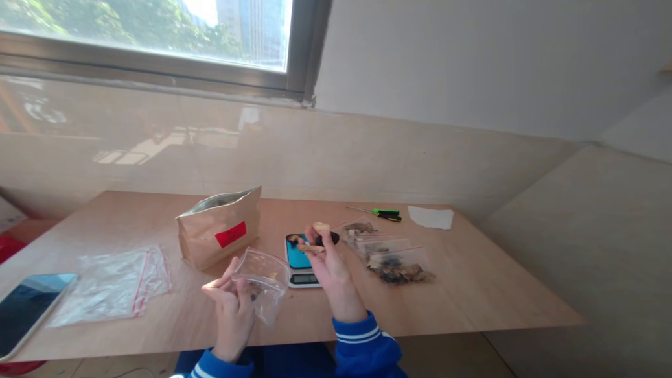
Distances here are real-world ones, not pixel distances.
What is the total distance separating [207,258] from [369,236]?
16.32 inches

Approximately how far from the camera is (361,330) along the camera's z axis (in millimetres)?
262

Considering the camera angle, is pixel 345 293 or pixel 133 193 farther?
pixel 133 193

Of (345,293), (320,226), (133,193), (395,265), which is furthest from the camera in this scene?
(133,193)

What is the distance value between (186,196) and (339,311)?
61.8cm

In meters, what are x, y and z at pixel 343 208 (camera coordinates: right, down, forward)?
(0.022, 0.094, 0.725)

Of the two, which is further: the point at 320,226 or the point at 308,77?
the point at 308,77

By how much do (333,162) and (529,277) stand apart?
66.7 centimetres

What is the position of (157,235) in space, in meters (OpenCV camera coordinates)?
(-0.450, 0.153, 0.454)

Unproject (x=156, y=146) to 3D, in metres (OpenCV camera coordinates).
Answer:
(-1.732, -0.555, 1.867)

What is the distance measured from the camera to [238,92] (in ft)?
1.597

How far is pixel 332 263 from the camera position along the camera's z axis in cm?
32.4

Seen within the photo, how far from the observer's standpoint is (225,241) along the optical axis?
388 millimetres

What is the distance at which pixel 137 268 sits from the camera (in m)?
0.351

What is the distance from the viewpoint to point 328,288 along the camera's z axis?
0.985 ft

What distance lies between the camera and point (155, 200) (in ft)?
1.860

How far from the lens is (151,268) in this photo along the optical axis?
0.362 metres

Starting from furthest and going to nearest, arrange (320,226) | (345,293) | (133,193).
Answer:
(133,193) > (320,226) > (345,293)

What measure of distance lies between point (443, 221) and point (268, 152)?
0.660 meters

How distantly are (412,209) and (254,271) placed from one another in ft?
2.126

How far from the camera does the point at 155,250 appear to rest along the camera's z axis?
404mm

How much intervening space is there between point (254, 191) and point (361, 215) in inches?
16.27
